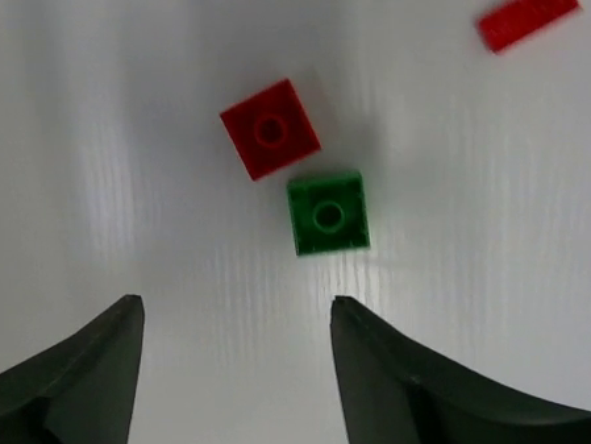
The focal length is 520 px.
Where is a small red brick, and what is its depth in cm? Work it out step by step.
Position in the image: (269, 127)
Endpoints: (236, 147), (304, 113)
Apparent span = sqrt((304 - 236)^2 + (147 - 113)^2) = 76 px
Real span ≈ 3.1 cm
Depth = focal length * real span / apparent span = 520 * 3.1 / 76 = 21.2 cm
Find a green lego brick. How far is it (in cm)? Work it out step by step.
Position in the image: (328, 208)
Endpoints: (323, 177), (333, 250)
Apparent span = sqrt((333 - 323)^2 + (250 - 177)^2) = 74 px
Real span ≈ 3.2 cm
Depth = focal length * real span / apparent span = 520 * 3.2 / 74 = 22.5 cm
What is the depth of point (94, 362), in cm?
10.4
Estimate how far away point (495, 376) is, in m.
0.250
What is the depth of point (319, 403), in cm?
26.6
